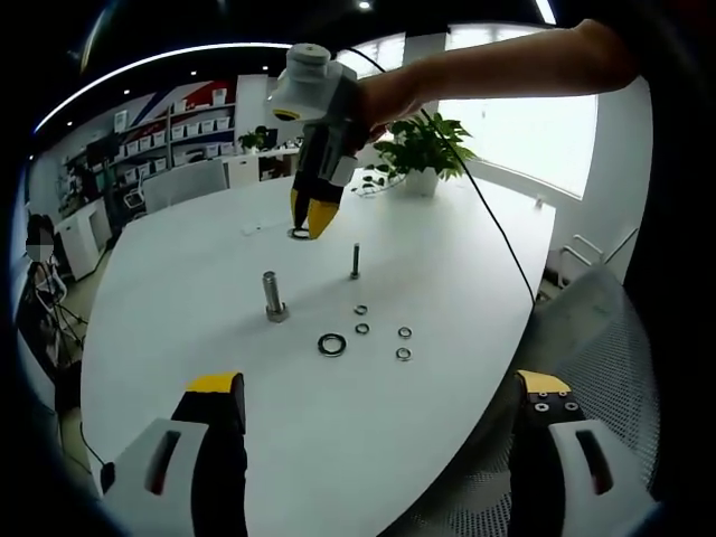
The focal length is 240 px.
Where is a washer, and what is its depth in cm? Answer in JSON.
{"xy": [331, 336], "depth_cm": 28.0}
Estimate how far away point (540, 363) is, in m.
0.233
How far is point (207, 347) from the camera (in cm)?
23.3
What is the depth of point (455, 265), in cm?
45.6
